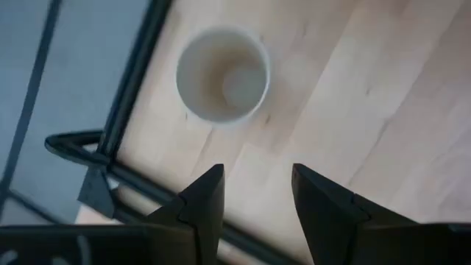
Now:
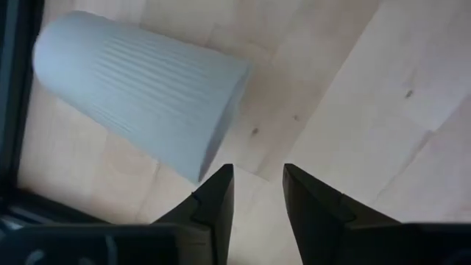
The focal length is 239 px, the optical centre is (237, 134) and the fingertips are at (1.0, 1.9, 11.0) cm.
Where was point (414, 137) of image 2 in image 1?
[376, 123]
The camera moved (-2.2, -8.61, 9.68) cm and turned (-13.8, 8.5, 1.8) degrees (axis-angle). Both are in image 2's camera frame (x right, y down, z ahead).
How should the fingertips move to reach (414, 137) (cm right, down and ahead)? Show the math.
In image 1: (376, 123)
Lens distortion: small
With the camera's turn undone = (376, 123) rotated by (13.8, -8.5, -1.8) degrees = (335, 63)
Shift in x = 335 − 414 = -79 px
Pixels from centre = 335 − 237 = 98 px
Depth = (focal length × move right − pixels from centre × move ahead) / shift = (239 × (-2.2) − 98 × 9.68) / (-79) = (-525.8 − 948.64) / (-79) = -1474.44 / (-79) = 18.7 cm
Right of the camera ≈ 14.1 cm
Down from the camera ≈ 0.2 cm
Offset = (right, down, depth) − fingertips = (14.1, 0.2, 18.7) − (1.0, 1.9, 11.0) = (13.1, -1.7, 7.7) cm
Between the fingers? no
